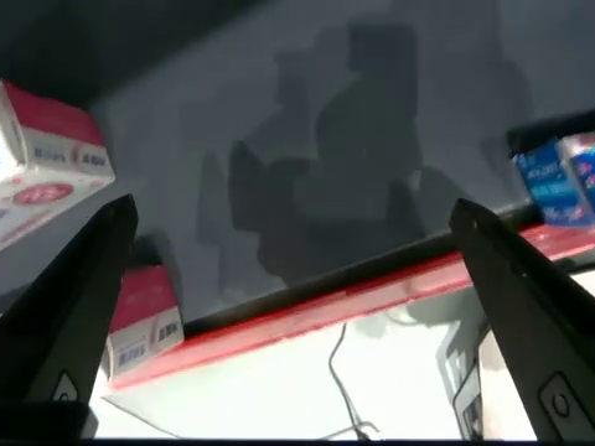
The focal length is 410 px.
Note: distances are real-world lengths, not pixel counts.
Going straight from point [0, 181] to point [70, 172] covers 2.9 cm.
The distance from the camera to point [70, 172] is 19.0 cm.
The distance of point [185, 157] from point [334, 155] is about 7.7 cm.
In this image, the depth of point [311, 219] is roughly 19.1 cm.
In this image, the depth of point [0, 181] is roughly 17.0 cm.
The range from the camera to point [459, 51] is 17.6 cm.
